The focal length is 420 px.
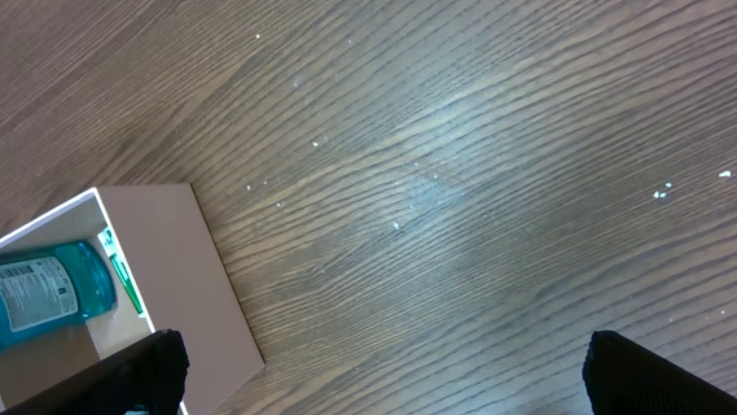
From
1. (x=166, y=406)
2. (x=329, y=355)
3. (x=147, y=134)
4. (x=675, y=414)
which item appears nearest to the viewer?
(x=675, y=414)

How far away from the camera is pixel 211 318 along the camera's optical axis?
13.98 inches

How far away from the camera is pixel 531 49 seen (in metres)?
0.311

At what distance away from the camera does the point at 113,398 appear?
0.242ft

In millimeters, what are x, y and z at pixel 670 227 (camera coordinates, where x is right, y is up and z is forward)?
(218, -14, 295)

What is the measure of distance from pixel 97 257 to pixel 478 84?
0.404m

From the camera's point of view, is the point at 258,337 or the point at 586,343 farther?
the point at 258,337

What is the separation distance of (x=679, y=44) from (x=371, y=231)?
0.264m

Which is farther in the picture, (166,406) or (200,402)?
(200,402)

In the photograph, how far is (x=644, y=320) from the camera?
0.304 meters

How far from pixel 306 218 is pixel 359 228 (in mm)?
49

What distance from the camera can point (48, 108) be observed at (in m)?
0.443

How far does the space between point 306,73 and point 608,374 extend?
331 millimetres

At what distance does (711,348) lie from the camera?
0.293 meters

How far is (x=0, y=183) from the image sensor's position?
1.539 feet

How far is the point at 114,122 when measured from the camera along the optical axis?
0.421 metres

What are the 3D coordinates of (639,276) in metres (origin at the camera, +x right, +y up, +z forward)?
(0.200, -0.051, 0.303)

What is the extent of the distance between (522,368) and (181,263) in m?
0.288

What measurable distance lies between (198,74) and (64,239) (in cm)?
20.0

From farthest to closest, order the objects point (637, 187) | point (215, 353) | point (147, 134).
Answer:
point (147, 134) > point (215, 353) > point (637, 187)

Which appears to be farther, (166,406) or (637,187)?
(637,187)

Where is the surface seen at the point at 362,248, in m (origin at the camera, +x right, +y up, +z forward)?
(-0.005, -0.035, 0.360)

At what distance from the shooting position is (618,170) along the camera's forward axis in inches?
11.87
